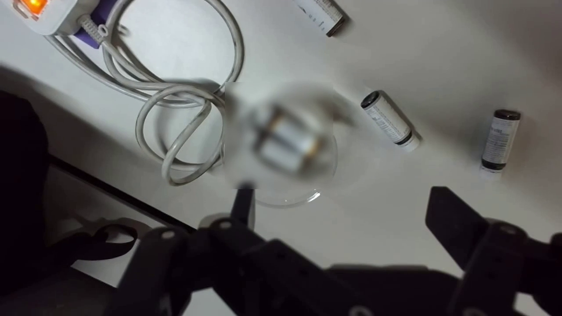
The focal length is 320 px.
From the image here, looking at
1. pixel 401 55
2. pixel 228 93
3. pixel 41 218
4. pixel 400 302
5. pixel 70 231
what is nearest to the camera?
pixel 400 302

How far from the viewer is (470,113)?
0.366m

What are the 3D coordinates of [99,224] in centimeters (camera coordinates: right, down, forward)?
(-26.3, 9.2, 46.3)

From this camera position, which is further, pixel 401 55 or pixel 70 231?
pixel 70 231

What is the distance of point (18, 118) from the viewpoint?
0.372 m

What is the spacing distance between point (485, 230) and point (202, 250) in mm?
102

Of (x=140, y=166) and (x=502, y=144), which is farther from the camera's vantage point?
(x=140, y=166)

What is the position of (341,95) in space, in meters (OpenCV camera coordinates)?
(0.068, -0.074, 0.368)

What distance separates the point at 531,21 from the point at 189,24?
0.353 meters

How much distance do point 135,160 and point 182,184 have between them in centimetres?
7.5

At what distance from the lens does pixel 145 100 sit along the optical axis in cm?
38.2

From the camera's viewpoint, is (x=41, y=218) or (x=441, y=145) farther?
(x=41, y=218)

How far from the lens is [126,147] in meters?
0.413

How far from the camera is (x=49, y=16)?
0.319m

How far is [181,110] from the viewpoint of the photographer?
388 millimetres

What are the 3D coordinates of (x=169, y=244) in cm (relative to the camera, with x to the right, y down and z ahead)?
(-3.6, 2.7, 10.2)

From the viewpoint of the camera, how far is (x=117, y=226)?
449mm

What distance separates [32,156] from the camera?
0.386 m

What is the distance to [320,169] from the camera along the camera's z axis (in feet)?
1.330

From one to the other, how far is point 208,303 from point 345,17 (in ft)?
1.485

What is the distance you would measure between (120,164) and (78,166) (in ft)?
0.193

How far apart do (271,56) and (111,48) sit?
173mm

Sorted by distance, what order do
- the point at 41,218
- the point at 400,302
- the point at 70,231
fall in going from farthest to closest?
the point at 70,231, the point at 41,218, the point at 400,302
